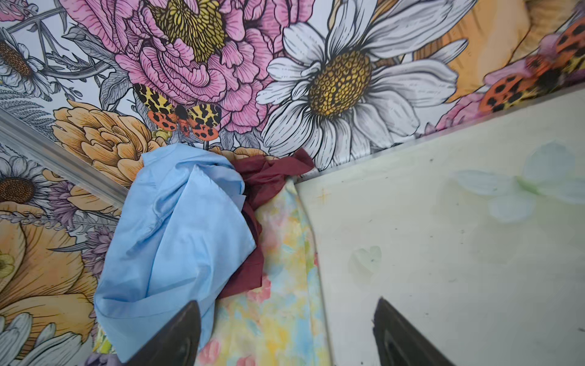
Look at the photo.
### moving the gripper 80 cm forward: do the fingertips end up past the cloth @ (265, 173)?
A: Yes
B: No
A

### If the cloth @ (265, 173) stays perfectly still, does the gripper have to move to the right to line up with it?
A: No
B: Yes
A

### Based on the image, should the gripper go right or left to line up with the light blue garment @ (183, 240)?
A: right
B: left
B

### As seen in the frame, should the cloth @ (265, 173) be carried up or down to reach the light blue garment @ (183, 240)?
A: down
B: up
A

